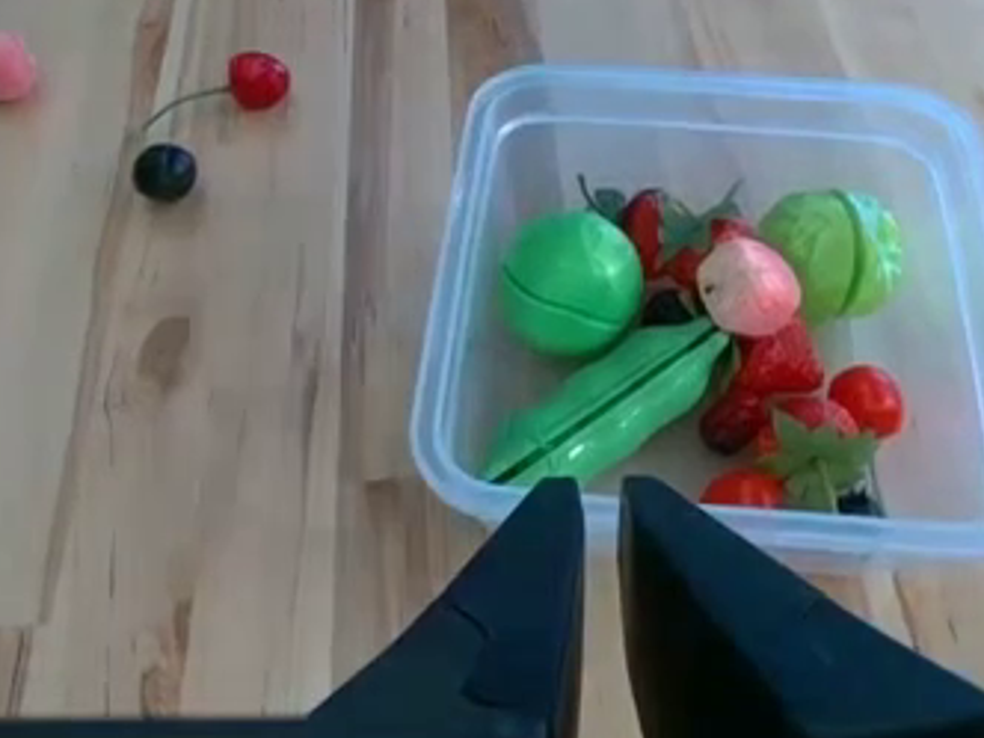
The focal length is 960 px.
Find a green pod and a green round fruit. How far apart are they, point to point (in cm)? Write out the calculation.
Green pod: pixel (609, 398), depth ≈ 33.8 cm
Green round fruit: pixel (570, 286), depth ≈ 36.0 cm
Difference in the image plane ≈ 4.3 cm
Depth difference = 36.0 − 33.8 = 2.2 cm
Total distance = √(difference in the image plane² + depth difference²) = √(4.3² + 2.2²) = 4.8 cm
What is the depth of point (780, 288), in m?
0.334
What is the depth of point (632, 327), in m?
0.364
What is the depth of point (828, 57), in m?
0.490
